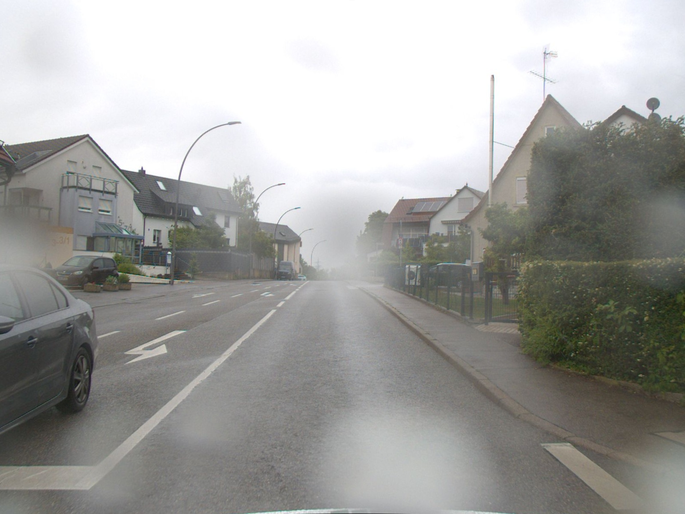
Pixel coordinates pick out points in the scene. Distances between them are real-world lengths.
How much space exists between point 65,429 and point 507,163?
33.2 metres

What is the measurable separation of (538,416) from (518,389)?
894 mm

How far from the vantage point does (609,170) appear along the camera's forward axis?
38.1 ft

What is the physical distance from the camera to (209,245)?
65107 mm

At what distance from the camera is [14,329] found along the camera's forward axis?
5102mm

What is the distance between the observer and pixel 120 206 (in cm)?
5838

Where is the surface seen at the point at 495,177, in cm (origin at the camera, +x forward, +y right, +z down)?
(3673, 813, -401)

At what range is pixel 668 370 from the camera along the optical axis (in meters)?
6.91

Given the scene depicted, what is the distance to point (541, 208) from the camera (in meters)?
12.1

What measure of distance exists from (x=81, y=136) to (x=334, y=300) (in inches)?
1504

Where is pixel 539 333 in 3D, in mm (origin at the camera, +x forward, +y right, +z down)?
(9092, 2597, 963)

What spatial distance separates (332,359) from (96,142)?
50.6 metres

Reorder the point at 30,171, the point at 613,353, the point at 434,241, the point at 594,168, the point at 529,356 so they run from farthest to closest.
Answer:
1. the point at 434,241
2. the point at 30,171
3. the point at 594,168
4. the point at 529,356
5. the point at 613,353

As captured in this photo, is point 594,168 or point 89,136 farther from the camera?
point 89,136

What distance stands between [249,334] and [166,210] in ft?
216

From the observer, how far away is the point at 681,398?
6992mm

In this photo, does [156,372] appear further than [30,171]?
No

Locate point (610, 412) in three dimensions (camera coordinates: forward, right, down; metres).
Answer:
(6.57, 2.55, 1.41)

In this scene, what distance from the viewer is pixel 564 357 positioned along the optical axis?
9.15 meters

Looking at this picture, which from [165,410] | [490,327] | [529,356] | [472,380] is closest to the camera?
[165,410]

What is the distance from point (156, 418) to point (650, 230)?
27.4 ft

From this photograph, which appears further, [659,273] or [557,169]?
[557,169]

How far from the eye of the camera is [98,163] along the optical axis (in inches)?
2224
